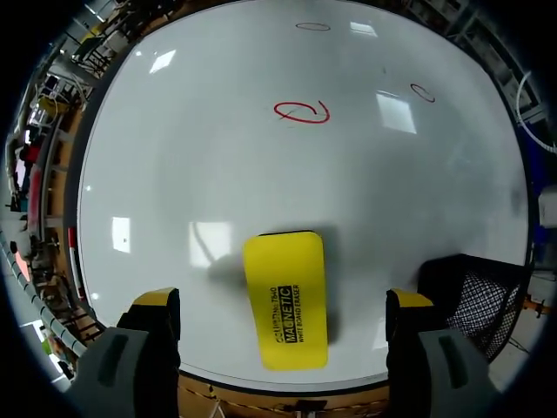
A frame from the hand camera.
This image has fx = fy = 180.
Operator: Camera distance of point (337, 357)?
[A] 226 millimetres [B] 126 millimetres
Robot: [B] 126 millimetres
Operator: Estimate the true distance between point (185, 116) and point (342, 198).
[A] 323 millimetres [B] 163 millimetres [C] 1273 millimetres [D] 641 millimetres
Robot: [B] 163 millimetres
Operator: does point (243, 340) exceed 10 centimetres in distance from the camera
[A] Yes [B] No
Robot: [A] Yes
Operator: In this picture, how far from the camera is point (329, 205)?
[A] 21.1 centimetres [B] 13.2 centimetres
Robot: [B] 13.2 centimetres
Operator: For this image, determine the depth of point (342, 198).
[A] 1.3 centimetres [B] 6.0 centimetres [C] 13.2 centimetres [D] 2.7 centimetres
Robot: [C] 13.2 centimetres
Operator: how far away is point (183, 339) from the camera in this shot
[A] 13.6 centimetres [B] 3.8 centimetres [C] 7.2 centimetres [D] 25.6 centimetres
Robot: [A] 13.6 centimetres
